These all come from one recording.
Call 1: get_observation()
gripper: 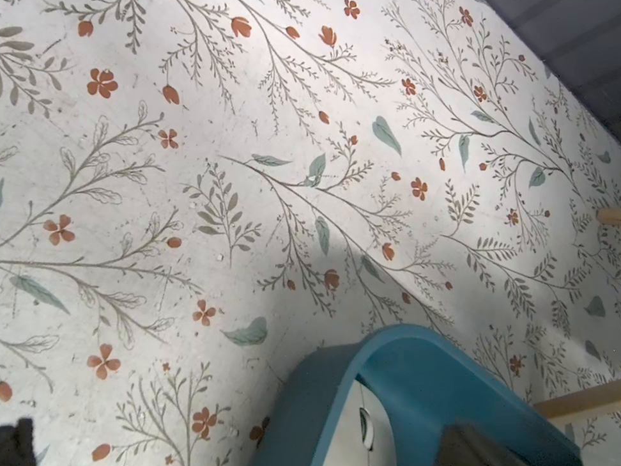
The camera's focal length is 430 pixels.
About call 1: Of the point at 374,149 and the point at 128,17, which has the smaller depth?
The point at 128,17
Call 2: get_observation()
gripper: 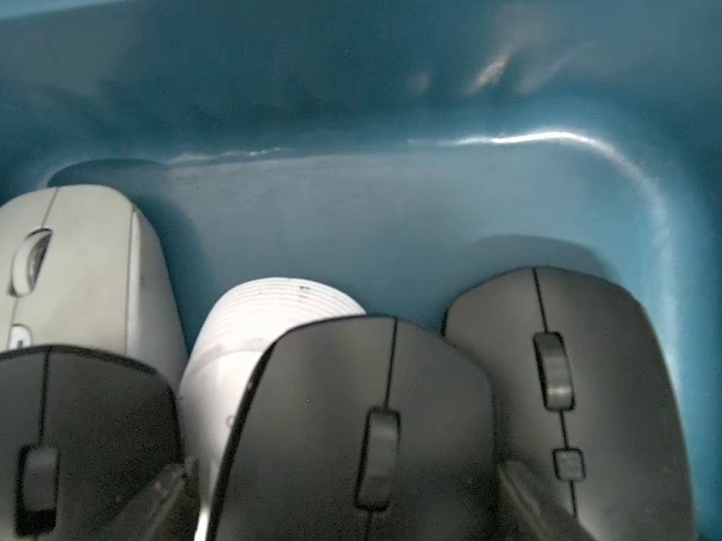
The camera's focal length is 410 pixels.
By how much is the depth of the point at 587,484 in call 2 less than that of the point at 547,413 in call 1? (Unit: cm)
26.3 cm
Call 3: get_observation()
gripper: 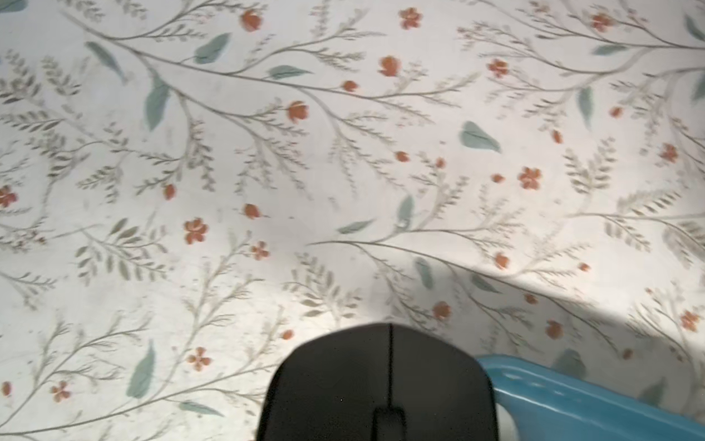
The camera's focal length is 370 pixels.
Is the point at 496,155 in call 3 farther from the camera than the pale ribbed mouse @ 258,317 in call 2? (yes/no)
Yes
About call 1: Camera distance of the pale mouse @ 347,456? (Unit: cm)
21.4 cm
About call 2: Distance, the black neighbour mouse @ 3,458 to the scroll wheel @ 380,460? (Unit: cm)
7.2 cm
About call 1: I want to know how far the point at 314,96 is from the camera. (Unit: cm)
30.2 cm
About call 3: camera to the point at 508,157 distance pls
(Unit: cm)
27.1 cm
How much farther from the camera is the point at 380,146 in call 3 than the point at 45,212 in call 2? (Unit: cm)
15.9 cm
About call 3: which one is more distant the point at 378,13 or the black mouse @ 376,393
The point at 378,13
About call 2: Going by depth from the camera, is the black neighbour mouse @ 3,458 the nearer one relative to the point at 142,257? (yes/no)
Yes
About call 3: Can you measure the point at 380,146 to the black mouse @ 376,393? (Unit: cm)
21.3 cm
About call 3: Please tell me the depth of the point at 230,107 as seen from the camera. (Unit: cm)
28.0 cm
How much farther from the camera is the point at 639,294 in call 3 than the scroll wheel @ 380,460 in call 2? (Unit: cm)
16.4 cm
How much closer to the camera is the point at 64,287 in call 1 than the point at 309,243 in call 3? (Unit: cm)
7.1 cm
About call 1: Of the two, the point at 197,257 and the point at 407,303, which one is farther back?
The point at 407,303
